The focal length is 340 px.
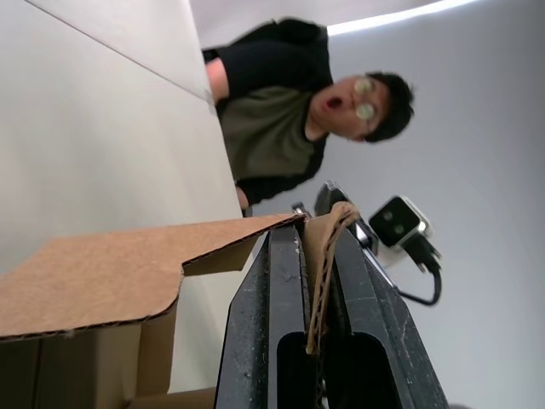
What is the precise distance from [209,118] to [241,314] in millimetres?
651

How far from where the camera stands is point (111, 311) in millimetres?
69

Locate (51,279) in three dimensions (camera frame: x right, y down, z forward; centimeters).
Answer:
(-5.7, 1.9, 8.5)

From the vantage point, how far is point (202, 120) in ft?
1.86

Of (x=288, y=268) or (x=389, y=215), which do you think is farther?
(x=389, y=215)

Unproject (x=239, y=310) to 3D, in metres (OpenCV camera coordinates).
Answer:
(-0.006, 0.021, 0.065)

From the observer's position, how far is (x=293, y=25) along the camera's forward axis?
2.986ft

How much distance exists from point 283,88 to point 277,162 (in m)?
0.20

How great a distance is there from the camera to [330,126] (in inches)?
36.27

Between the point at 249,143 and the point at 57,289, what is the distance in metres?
0.87

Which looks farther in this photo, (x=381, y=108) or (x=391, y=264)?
(x=381, y=108)

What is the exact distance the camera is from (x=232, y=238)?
0.290 ft

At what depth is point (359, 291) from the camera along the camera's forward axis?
0.07 m

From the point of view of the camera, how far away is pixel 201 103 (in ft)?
1.99

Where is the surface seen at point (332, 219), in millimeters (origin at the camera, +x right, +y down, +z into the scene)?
(14, 4, 77)

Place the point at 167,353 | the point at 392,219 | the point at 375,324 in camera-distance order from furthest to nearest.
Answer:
the point at 392,219
the point at 167,353
the point at 375,324

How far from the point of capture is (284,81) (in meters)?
0.89

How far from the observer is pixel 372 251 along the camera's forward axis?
1.018ft

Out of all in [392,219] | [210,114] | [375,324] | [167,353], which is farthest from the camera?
[210,114]

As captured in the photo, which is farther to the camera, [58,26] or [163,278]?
[58,26]

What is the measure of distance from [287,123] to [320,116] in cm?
9.3
